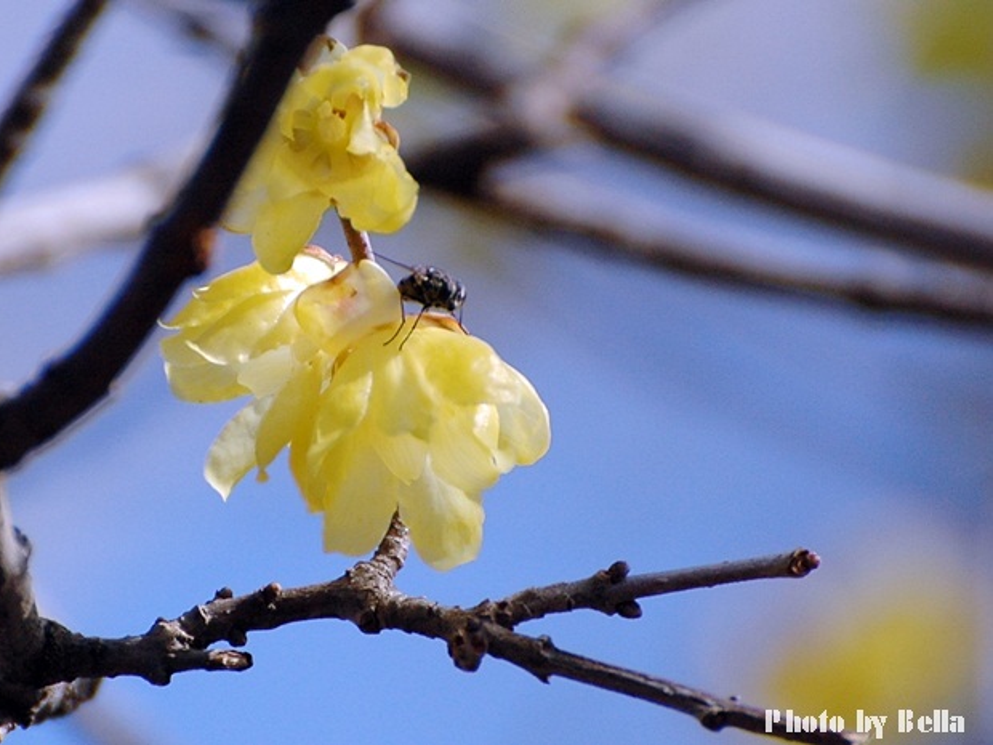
Q1. Could you tell me whether the flower cluster @ <349, 338> would fit into a gap 0.04 m wide?
A1. yes

Q2. How long is the flower cluster @ <349, 338> in reality? I need it in m.
A2. 0.05 m

Q3. Estimate depth: the flower petal @ <359, 505>. I need it in m.
A3. 0.19 m

Q4. what is distance of the flower cluster @ <349, 338> to the camera
I need it in m.
A4. 0.19 m

Q5. If you measured from the camera, would the bare branch @ <636, 587> or the fly on flower be closer?
A5. the bare branch

